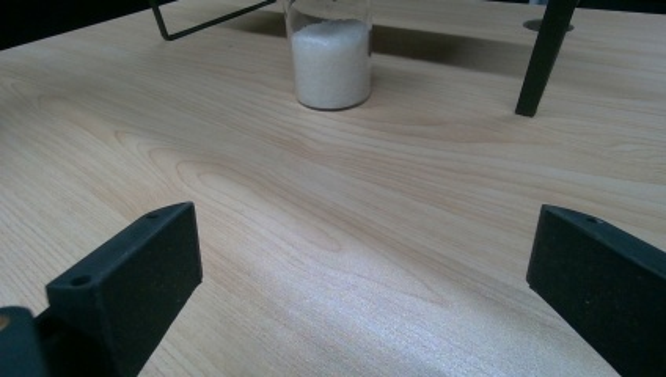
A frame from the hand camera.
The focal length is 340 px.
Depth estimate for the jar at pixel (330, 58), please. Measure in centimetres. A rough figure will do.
Around 23 centimetres.
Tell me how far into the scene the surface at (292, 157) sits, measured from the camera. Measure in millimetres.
215 millimetres or so.
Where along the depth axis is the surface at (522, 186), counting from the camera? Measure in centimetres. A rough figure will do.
The surface at (522, 186) sits about 19 centimetres away.
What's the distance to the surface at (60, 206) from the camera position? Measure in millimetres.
That's 191 millimetres.
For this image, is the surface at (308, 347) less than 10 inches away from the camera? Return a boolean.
true
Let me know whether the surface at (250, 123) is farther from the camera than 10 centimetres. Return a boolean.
true
